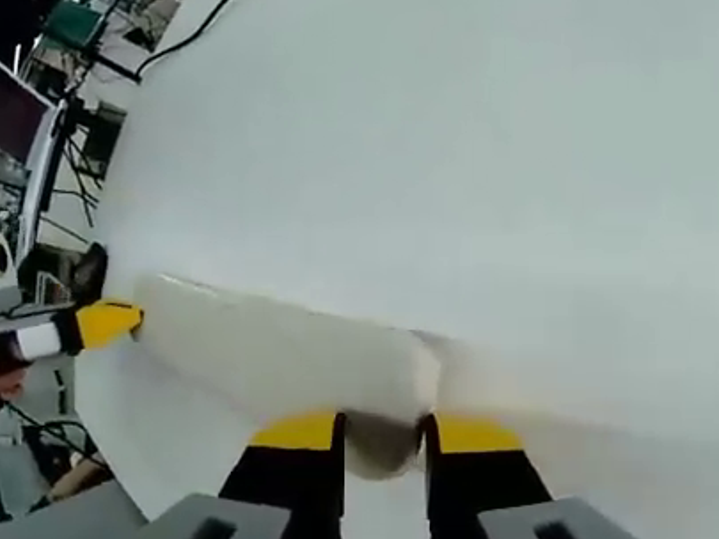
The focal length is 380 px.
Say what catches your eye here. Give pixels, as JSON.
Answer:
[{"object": "laptop screen", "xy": [9, 114]}]

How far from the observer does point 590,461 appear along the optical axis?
10.0 centimetres

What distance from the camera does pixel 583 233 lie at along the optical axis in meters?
0.117

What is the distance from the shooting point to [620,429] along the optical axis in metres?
0.097

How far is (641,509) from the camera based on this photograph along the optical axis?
3.27 inches

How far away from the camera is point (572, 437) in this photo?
0.106 meters

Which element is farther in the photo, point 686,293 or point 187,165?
point 187,165

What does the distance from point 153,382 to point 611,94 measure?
358 mm

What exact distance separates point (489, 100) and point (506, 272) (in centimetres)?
7.7

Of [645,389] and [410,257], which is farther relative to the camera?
[410,257]

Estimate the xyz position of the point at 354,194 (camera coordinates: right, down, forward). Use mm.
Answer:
(-3, -37, 180)

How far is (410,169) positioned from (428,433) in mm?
113

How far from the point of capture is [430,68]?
0.167m

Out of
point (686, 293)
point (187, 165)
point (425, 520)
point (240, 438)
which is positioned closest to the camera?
point (686, 293)

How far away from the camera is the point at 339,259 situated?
0.178 metres

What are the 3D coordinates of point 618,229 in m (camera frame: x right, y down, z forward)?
(0.091, -0.013, 0.109)

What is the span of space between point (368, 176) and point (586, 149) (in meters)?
0.101

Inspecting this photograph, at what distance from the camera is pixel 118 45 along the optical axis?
1.489m
